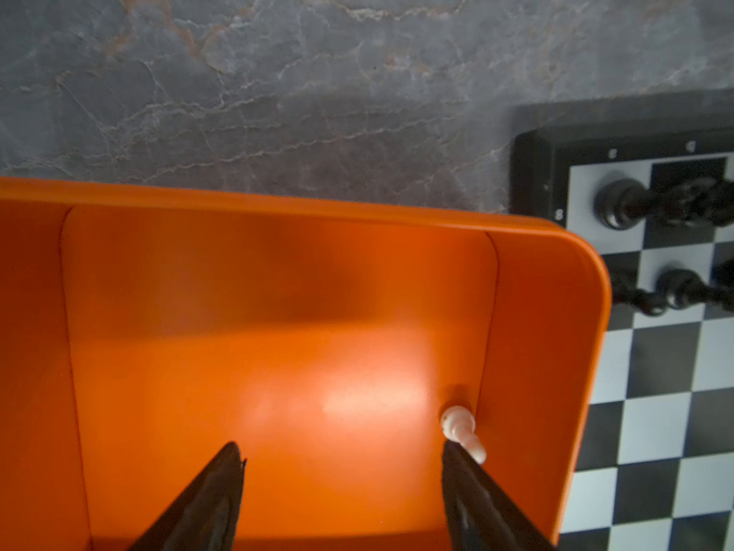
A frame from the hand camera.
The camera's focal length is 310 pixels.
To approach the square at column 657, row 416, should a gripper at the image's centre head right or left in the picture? right
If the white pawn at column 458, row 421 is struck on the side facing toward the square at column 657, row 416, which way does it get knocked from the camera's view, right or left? left
